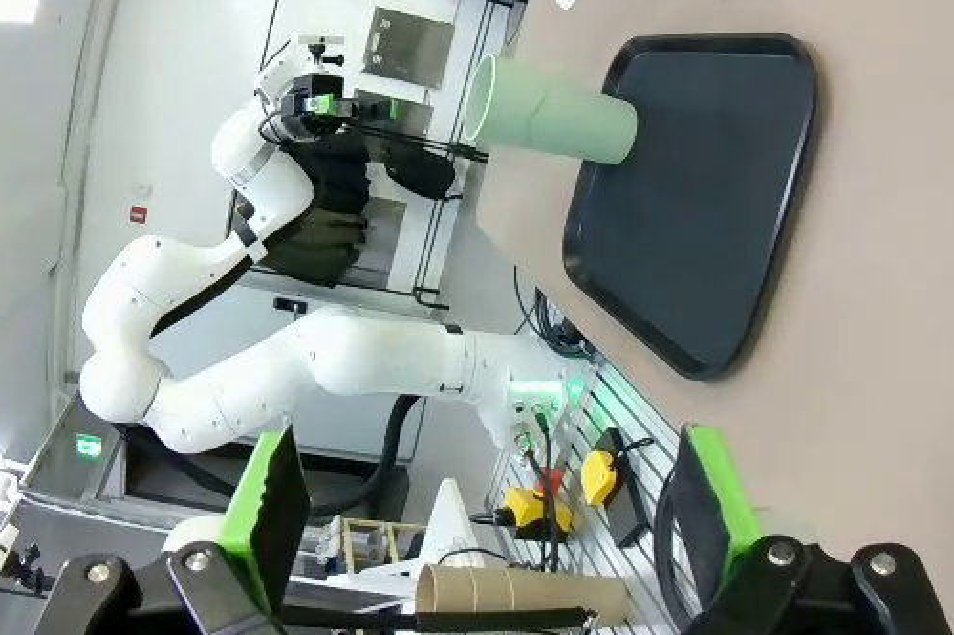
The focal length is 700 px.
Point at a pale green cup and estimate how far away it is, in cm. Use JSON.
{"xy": [520, 108], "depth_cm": 62.2}
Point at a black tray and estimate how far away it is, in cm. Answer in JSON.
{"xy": [673, 238], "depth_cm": 57.6}
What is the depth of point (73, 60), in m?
3.478
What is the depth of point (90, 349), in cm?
436.9
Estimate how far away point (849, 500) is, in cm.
33.5
